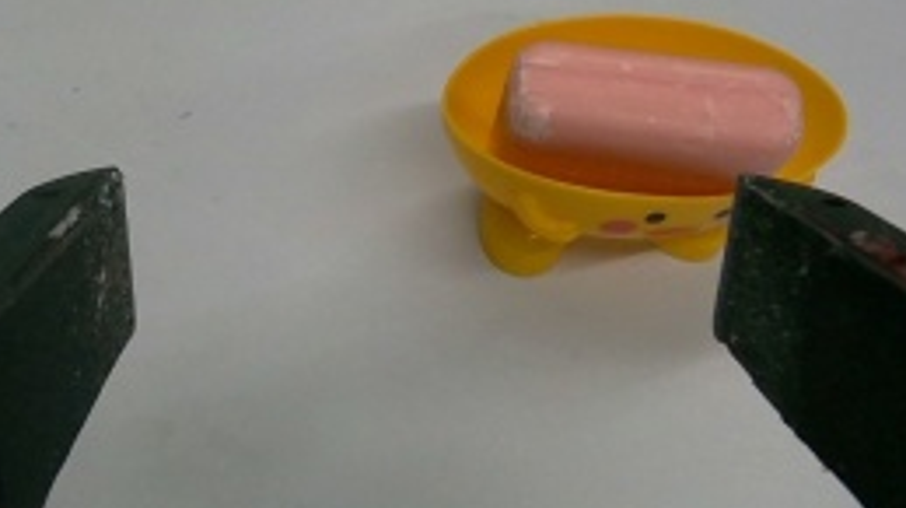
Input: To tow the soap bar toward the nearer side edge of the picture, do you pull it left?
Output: no
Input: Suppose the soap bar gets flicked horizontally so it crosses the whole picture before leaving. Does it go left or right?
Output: left
